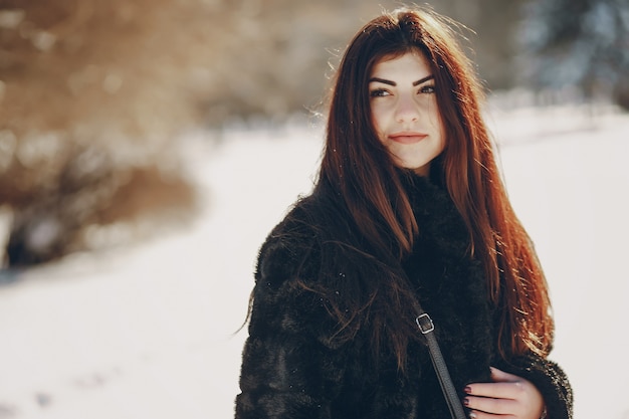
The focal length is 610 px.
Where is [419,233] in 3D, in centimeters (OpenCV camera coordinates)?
(29, 7, 170)

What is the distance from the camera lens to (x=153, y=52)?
854 cm

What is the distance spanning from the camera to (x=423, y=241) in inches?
66.8

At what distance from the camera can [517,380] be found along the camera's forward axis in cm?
172

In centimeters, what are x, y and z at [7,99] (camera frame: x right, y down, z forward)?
(-370, -132, 731)

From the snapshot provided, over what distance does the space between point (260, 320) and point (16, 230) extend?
1011cm

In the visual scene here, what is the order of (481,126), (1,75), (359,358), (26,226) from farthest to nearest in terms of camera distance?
(26,226) > (1,75) > (481,126) > (359,358)

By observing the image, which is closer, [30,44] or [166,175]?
[30,44]

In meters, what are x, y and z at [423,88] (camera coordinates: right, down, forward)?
(0.31, -0.35, 1.75)

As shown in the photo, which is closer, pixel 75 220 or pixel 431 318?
pixel 431 318

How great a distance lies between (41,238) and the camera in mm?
10312

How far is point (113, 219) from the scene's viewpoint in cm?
1102

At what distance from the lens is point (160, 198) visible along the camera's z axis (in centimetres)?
1152

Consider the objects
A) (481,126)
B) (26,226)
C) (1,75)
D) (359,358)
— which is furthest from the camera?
(26,226)

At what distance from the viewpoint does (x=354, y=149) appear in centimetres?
167

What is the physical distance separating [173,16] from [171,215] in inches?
175

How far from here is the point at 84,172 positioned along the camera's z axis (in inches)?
416

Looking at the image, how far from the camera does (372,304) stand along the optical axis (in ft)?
5.03

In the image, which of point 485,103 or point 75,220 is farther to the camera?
point 75,220

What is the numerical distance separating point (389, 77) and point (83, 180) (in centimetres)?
981

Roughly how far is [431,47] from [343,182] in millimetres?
462

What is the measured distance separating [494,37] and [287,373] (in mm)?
47680

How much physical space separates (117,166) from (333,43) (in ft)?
90.8
